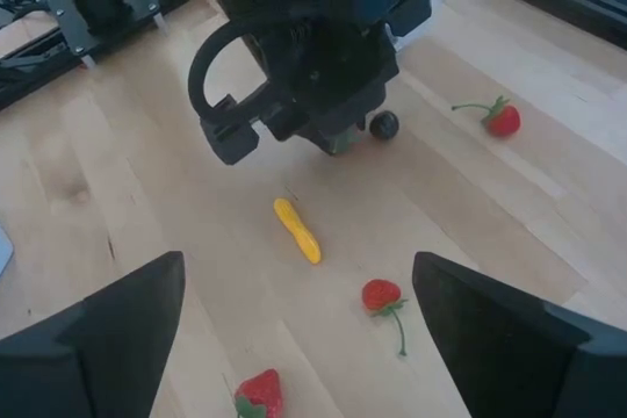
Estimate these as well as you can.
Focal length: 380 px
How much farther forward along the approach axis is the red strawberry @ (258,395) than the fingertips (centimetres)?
8 centimetres
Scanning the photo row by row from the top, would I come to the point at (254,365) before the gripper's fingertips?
no
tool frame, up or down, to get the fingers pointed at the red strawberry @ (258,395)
down
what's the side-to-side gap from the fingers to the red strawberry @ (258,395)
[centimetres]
left by 2 centimetres
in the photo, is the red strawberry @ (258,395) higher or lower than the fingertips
lower
